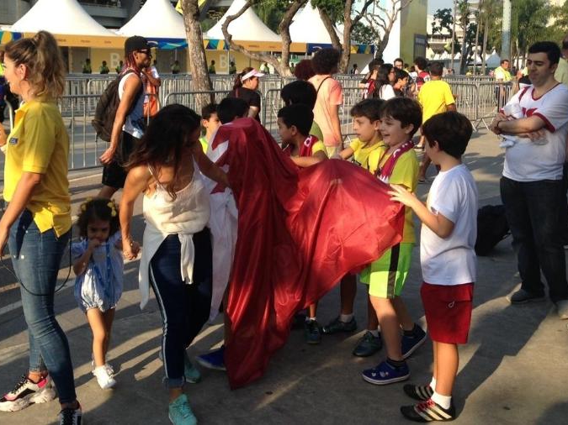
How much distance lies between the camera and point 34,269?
12.0 feet

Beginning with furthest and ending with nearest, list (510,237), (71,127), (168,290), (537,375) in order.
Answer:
(71,127) → (510,237) → (537,375) → (168,290)

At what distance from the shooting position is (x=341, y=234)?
14.3 ft

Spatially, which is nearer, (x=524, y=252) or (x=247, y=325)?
(x=247, y=325)

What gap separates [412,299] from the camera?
6.01m

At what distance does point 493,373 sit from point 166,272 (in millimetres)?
2128

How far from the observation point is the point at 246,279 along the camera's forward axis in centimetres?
433

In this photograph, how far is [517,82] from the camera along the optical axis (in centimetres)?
1402

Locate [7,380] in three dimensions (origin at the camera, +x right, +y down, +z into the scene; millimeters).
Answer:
(-1584, 966, 4316)

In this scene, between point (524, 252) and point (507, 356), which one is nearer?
point (507, 356)

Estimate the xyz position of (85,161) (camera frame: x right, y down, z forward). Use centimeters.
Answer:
(-314, -81, 1198)

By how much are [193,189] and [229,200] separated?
0.45 metres

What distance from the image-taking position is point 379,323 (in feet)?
14.6

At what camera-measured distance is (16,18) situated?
53617 mm

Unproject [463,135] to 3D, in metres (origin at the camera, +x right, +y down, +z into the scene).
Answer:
(0.92, -0.40, 3.98)

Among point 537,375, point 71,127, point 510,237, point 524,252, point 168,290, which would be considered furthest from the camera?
point 71,127

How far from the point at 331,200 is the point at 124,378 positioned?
5.20 ft

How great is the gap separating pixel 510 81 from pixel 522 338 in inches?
717

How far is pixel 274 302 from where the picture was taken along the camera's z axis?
4.46 meters

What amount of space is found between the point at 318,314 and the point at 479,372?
1341mm

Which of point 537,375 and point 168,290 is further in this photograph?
point 537,375

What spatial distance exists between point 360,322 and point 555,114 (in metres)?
1.99

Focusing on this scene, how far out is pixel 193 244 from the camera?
155 inches
